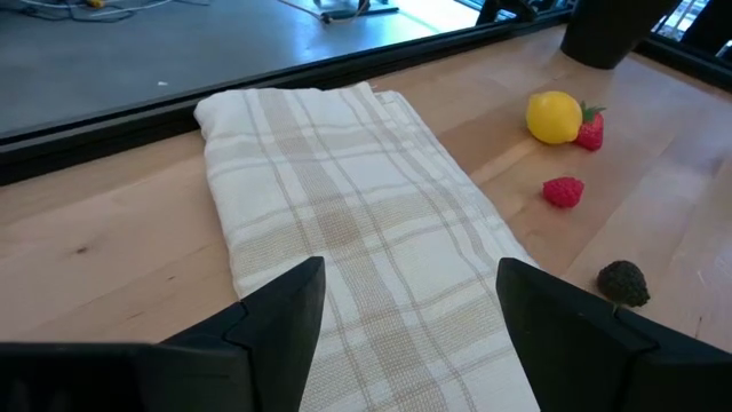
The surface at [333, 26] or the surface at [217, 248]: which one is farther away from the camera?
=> surface at [333, 26]
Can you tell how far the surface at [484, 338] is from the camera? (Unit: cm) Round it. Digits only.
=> 18
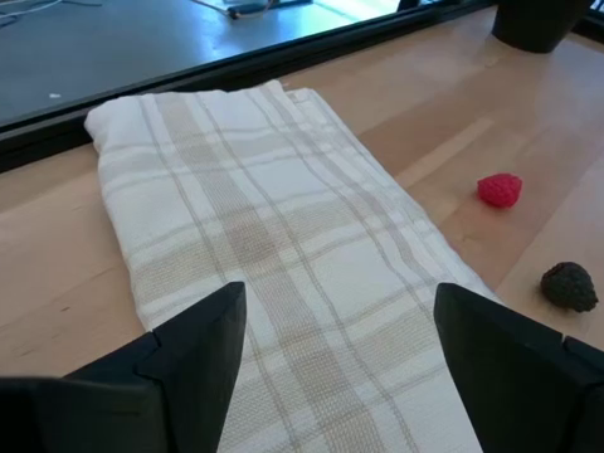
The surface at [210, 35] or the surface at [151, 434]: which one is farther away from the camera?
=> surface at [210, 35]
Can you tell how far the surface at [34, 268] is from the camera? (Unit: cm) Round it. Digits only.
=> 21
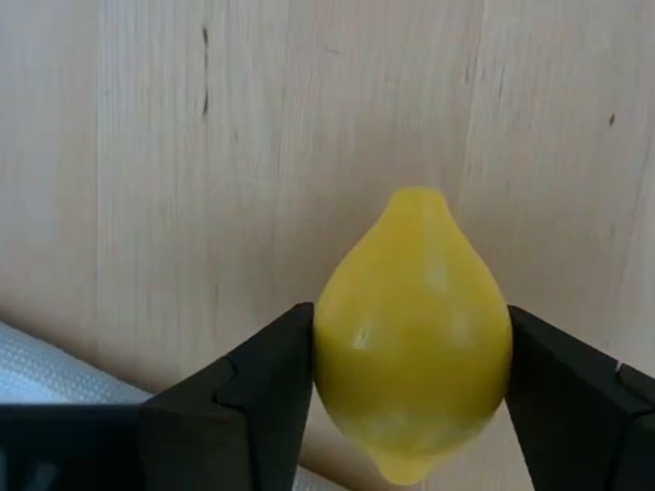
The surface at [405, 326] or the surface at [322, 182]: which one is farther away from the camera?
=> surface at [322, 182]
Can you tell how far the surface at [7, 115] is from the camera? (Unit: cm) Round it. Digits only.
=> 12
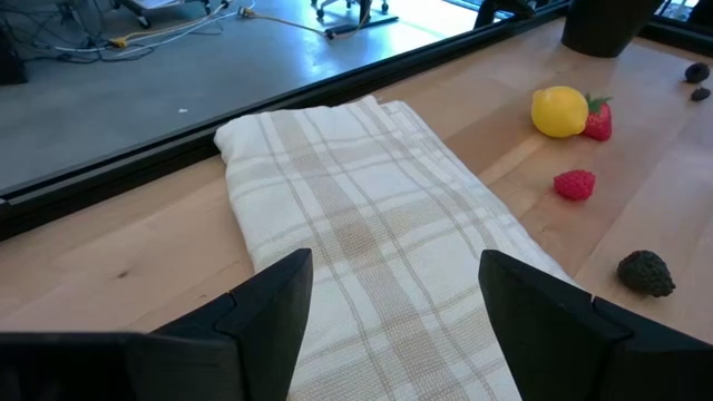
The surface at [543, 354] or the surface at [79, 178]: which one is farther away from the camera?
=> surface at [79, 178]
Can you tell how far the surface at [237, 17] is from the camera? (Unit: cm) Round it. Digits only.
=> 285
